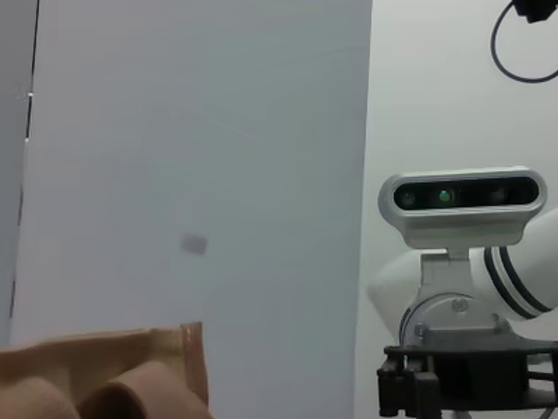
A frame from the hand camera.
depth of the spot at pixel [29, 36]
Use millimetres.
894 millimetres, roughly.
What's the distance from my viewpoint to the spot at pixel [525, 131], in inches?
That's 68.1 inches.
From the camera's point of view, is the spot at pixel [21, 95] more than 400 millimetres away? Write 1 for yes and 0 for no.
1
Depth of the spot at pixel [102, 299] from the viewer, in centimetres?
89.8 centimetres.
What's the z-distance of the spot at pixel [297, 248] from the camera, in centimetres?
Roughly 93.3 centimetres from the viewpoint.
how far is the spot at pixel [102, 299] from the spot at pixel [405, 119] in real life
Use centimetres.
They're about 96.9 centimetres apart.
